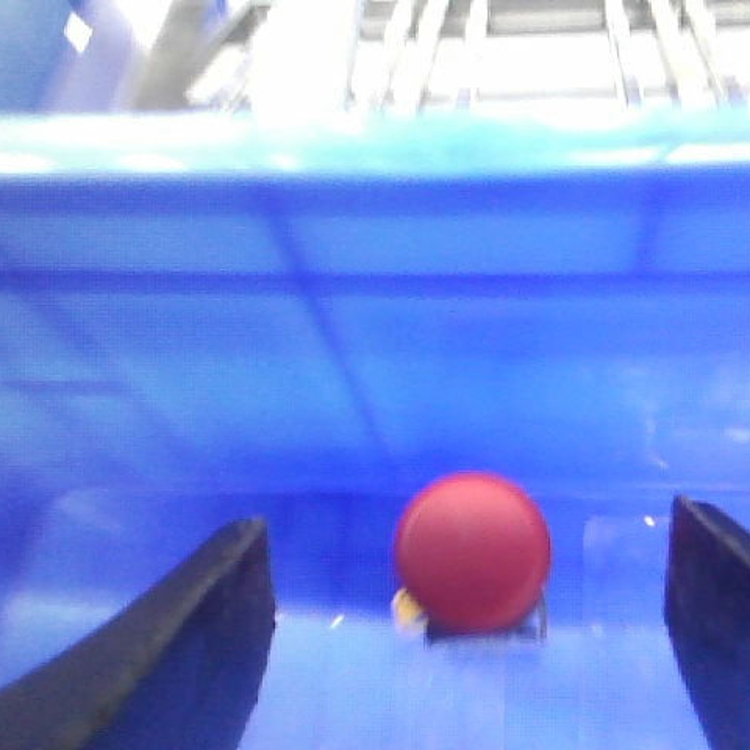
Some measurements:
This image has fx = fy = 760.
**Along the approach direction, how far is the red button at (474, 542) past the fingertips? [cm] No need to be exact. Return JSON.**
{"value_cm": 6}

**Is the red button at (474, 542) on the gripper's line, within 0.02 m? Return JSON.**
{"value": false}

